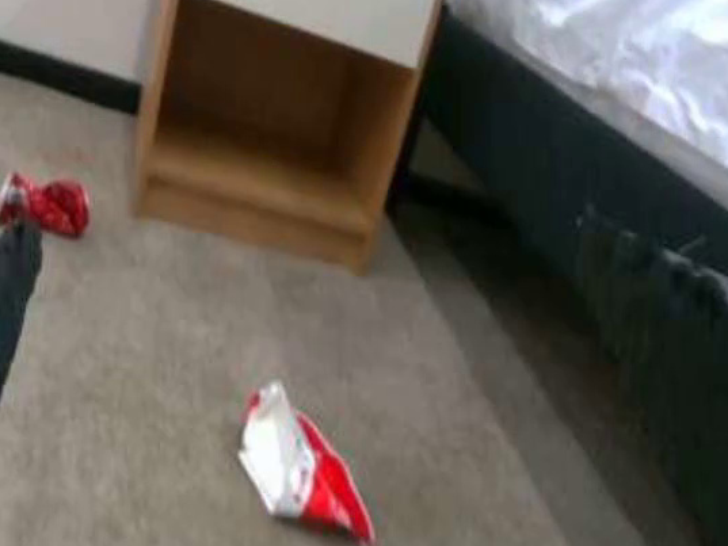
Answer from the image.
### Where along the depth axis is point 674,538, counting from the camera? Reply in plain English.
Roughly 0.926 metres from the viewpoint.

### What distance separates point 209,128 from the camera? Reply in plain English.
About 1.179 metres from the camera.

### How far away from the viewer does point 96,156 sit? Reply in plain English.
The depth is 1.073 metres.

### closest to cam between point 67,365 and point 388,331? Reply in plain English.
Point 67,365.

